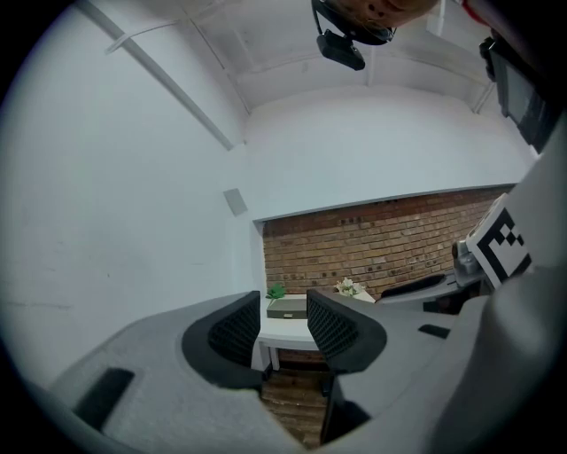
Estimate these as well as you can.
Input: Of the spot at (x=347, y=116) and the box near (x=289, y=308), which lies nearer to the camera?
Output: The box near (x=289, y=308)
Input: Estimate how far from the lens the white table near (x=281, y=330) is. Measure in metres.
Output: 0.50 m
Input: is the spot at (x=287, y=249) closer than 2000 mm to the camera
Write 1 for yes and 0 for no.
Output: 1
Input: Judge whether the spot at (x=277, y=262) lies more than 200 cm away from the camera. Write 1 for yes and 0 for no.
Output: 0
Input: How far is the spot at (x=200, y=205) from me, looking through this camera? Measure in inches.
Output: 31 in
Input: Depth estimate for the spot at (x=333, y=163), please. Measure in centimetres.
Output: 101 cm
